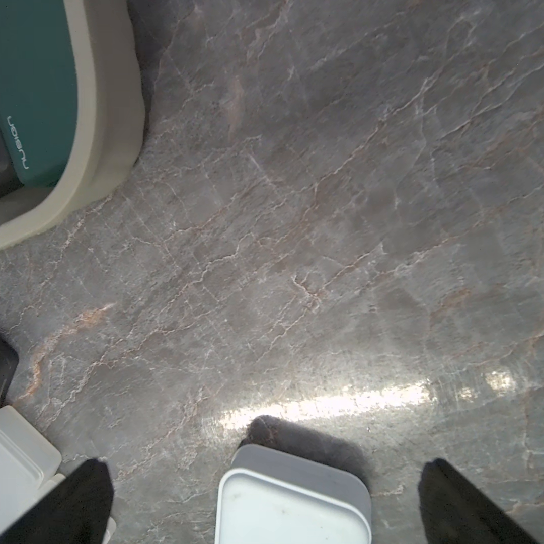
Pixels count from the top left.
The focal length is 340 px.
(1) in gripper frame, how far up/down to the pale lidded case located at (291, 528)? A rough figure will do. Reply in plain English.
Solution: For the arm to point straight at the pale lidded case located at (291, 528), its up/down shift in the tool frame is 11cm down.
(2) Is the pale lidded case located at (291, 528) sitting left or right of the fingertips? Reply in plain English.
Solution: To reach the pale lidded case located at (291, 528), the hand has to go right.
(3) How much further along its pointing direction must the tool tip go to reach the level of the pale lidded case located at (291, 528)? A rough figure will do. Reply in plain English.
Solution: Depth-wise, along the approach, the pale lidded case located at (291, 528) lies in front of the fingers by 5cm.
